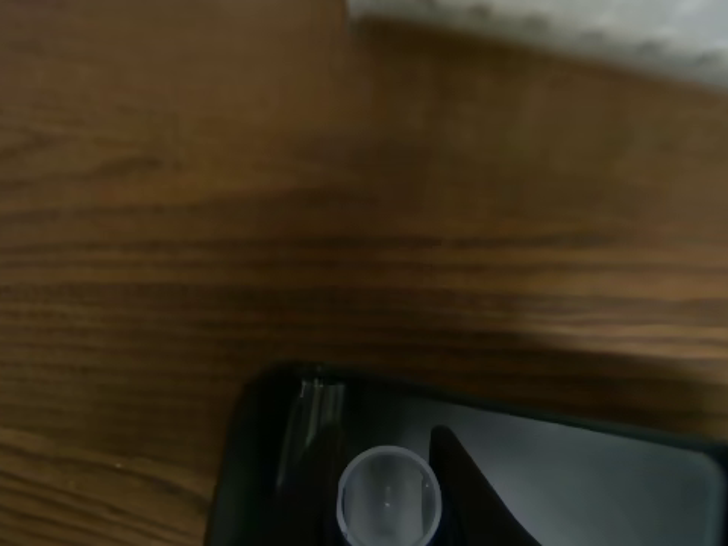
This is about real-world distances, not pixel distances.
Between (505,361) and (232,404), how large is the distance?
4.28 inches

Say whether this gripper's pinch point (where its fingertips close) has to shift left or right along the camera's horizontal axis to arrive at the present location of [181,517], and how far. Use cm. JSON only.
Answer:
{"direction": "left", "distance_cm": 7.6}

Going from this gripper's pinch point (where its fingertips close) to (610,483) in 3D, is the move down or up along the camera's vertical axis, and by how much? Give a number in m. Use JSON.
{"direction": "down", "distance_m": 0.042}

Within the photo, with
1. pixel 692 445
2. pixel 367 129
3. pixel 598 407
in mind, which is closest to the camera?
pixel 692 445

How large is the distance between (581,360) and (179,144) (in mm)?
188

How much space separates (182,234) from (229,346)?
51 mm

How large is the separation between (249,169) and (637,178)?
0.528ft

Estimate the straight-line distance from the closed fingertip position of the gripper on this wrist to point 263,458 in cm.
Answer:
9.1

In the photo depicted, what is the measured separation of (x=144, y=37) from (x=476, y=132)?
153 mm

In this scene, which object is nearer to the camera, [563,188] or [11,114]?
[563,188]

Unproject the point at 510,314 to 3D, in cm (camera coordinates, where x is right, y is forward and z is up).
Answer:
(5.8, 19.2, -1.6)

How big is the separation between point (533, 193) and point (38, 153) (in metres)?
0.212

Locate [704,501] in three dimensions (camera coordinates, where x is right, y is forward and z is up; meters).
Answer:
(0.126, 0.173, -0.084)

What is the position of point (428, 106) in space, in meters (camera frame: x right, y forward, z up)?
(0.028, 0.206, 0.070)

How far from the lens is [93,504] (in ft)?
0.645

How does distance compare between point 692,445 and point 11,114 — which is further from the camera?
point 11,114

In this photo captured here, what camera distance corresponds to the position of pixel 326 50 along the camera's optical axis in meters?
0.213

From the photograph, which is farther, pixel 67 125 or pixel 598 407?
pixel 67 125

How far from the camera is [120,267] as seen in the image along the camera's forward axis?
0.683 feet

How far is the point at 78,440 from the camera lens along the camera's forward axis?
0.656 ft

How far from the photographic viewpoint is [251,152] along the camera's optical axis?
0.210 meters

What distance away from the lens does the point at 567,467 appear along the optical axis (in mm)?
180

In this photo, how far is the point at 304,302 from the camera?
0.199 metres

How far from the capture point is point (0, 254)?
0.214 m

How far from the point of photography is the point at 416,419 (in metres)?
0.184

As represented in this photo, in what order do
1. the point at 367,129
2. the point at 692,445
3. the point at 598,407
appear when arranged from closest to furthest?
the point at 692,445 < the point at 598,407 < the point at 367,129

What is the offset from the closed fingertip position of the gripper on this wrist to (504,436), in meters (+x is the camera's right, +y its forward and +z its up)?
(0.048, 0.086, -0.025)
